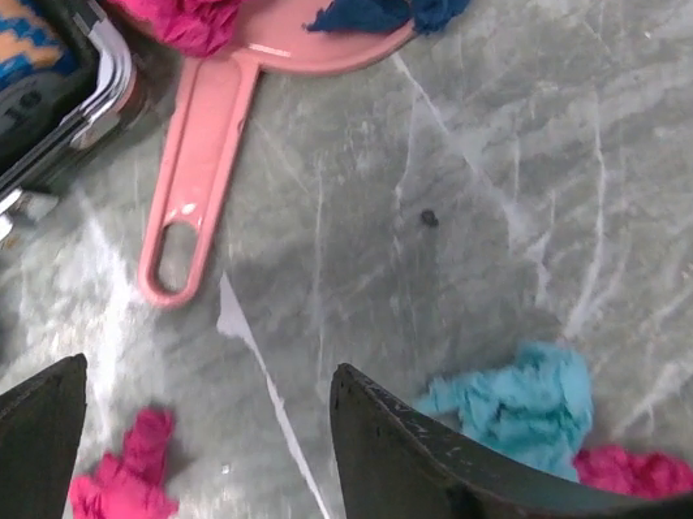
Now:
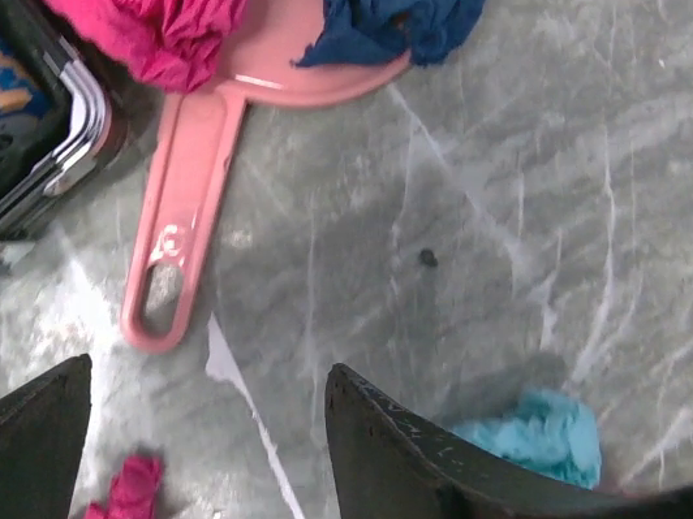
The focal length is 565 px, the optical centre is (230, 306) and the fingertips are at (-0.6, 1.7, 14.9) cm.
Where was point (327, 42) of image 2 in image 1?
[337, 6]
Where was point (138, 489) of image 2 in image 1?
[151, 440]
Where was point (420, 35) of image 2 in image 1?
[423, 3]
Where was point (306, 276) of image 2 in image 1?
[314, 235]
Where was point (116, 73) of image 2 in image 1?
[140, 35]
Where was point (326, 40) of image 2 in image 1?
[336, 5]
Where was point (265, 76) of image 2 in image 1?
[277, 44]
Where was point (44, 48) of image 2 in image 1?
[75, 9]
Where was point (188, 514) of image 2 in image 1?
[197, 467]
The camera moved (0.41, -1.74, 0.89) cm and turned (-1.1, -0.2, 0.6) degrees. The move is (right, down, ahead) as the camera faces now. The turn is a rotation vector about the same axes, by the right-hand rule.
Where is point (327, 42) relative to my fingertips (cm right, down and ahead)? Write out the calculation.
In image 1: (337, 6)
Lens distortion: small
Without the rotation = (337, 6) rotated by (1.1, 0.2, -0.6) degrees = (337, -9)
Disparity in y = -9 - 42 = -51 px
Pixels from centre = -9 - 306 = -315 px
Depth = (focal length × move down - pixels from centre × move ahead) / disparity = (565 × (-1.74) - (-315) × 0.89) / (-51) = (-983.1 - (-280.35)) / (-51) = -702.75 / (-51) = 13.8 cm
Right of the camera = (x - centre x) × depth / focal length = (327 - 230) × 13.8 / 565 = 2.4 cm
Down from the camera = (y - centre y) × depth / focal length = (42 - 306) × 13.8 / 565 = -6.4 cm
Offset = (right, down, depth) - fingertips = (2.4, -6.4, 13.8) - (-0.6, 1.7, 14.9) = (3.0, -8.1, -1.1) cm
Would closing now pinch that exact spot? no
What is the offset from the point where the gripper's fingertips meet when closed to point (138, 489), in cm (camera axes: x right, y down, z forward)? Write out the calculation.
In image 1: (151, 440)
Lens distortion: small
Without the rotation = (151, 440) rotated by (1.1, 0.2, -0.6) degrees = (155, 429)
Disparity in y = 429 - 489 = -60 px
Pixels from centre = 429 - 306 = 123 px
Depth = (focal length × move down - pixels from centre × move ahead) / disparity = (565 × (-1.74) - 123 × 0.89) / (-60) = (-983.1 - 109.47) / (-60) = -1092.57 / (-60) = 18.2 cm
Right of the camera = (x - centre x) × depth / focal length = (138 - 230) × 18.2 / 565 = -3.0 cm
Down from the camera = (y - centre y) × depth / focal length = (489 - 306) × 18.2 / 565 = 5.9 cm
Offset = (right, down, depth) - fingertips = (-3.0, 5.9, 18.2) - (-0.6, 1.7, 14.9) = (-2.4, 4.2, 3.3) cm
Would closing now pinch that exact spot? no
